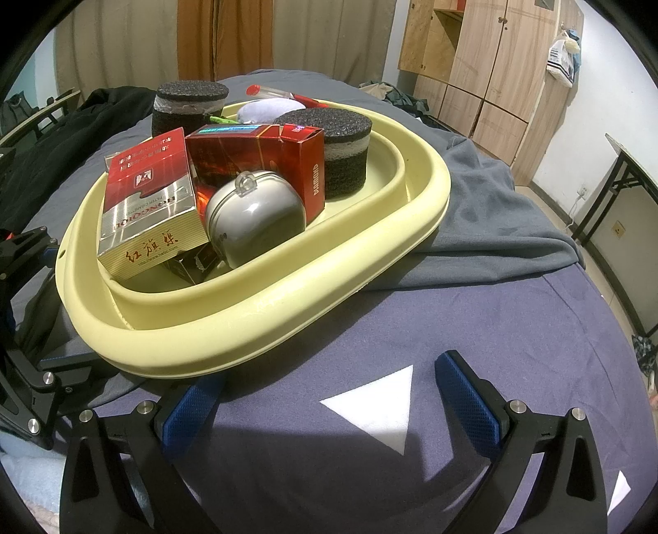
I need the actual distance from the spot at column 413, row 147 to the spot at column 152, row 314, not the on-screen one.

20.3 centimeters

The spot at column 422, row 229 is it farther from camera than the spot at column 413, row 147? Reply YES or NO.

NO

Please compare the spot at column 468, row 171 and the spot at column 411, row 142 and say which is nearer to the camera.

The spot at column 411, row 142

does the spot at column 152, row 314 exceed 5 centimeters in distance from the camera
Reply YES or NO.

YES

